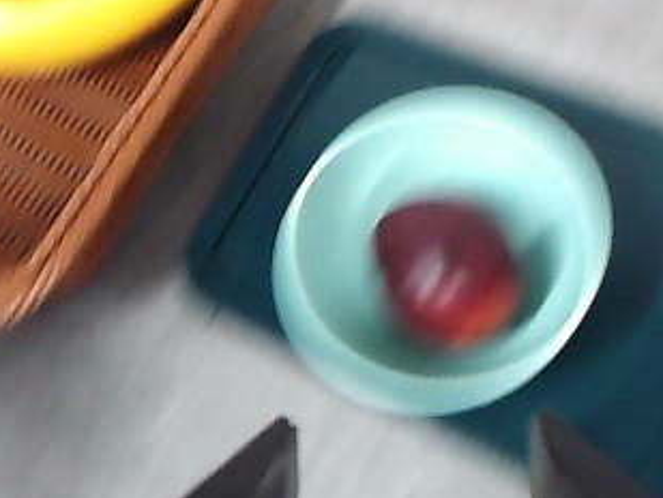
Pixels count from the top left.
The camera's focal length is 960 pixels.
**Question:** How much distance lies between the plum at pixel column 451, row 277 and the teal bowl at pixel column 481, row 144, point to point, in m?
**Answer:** 0.068

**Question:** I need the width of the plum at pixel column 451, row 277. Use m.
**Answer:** 0.047

